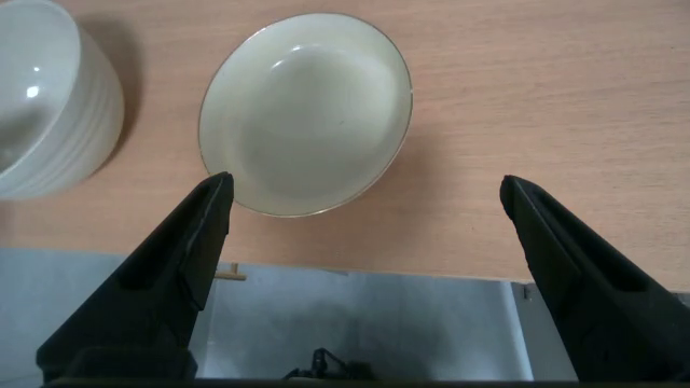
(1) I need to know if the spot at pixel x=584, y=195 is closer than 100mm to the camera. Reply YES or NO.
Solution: NO
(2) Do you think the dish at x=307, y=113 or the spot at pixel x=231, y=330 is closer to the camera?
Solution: dish at x=307, y=113
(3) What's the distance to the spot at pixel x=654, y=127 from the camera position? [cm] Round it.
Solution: 21
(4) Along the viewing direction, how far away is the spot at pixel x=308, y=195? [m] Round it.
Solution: 0.23
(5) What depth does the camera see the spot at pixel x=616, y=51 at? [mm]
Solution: 228
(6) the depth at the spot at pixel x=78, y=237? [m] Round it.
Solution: 0.27
